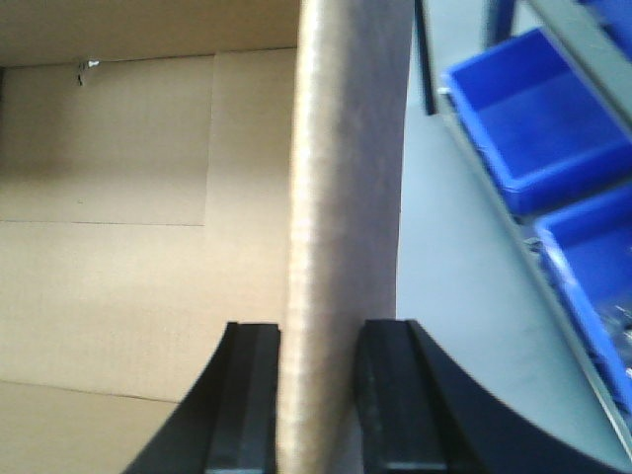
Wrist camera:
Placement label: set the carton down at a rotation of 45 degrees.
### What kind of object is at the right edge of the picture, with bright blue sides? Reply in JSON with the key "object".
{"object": "plastic bin"}

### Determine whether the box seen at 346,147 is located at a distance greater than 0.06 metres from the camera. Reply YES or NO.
YES

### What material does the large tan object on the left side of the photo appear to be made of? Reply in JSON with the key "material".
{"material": "cardboard"}

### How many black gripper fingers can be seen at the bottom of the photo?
There are two black gripper fingers.

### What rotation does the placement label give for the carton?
The label gives a rotation of 45 degrees.

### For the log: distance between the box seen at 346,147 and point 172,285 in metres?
about 0.262 metres

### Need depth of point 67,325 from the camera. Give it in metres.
about 0.357 metres

